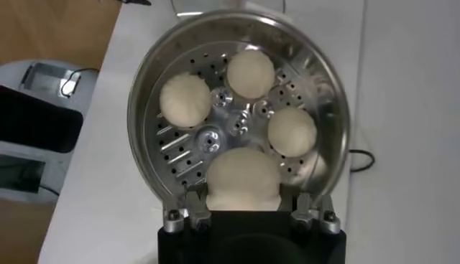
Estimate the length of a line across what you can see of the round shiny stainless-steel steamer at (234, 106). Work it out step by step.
Physical span: about 28.6 cm
Opposite edges: (127, 109), (347, 103)
Span in the image = sqrt((347 - 127)^2 + (109 - 103)^2) = 220 px
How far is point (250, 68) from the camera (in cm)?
34.9
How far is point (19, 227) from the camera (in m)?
1.078
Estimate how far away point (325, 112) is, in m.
0.350
